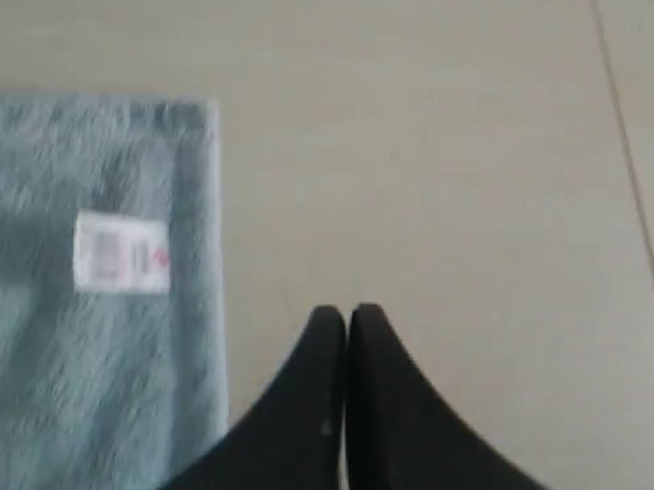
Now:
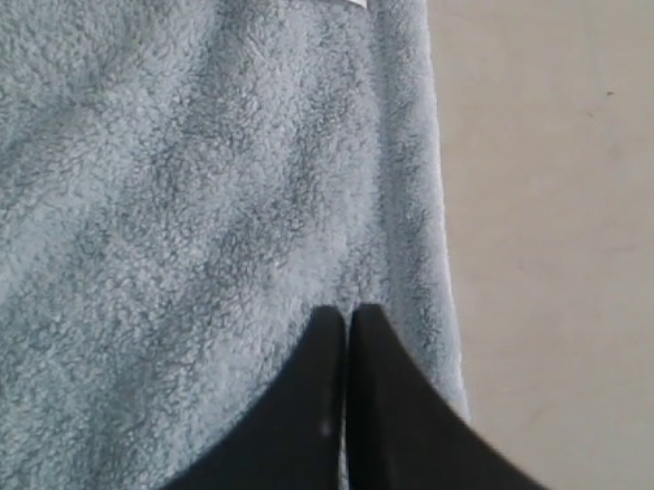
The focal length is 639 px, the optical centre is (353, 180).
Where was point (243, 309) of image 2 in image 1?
out of view
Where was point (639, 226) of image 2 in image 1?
hidden
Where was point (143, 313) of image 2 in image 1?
out of view
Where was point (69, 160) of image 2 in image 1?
out of view
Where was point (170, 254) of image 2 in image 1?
out of view
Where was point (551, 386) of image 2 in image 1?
out of view
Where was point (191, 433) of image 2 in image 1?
out of view
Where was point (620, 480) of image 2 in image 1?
out of view
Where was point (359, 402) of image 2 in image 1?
on the gripper
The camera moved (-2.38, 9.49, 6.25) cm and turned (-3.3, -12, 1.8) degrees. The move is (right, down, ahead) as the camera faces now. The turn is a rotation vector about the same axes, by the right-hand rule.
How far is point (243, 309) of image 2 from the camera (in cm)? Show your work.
Same point in image 1: out of view, so can't triangulate
Depth by eye ≈ 20.4 cm
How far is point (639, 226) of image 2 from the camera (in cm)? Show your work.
Same point in image 1: hidden, so can't triangulate
Depth by eye ≈ 23.2 cm
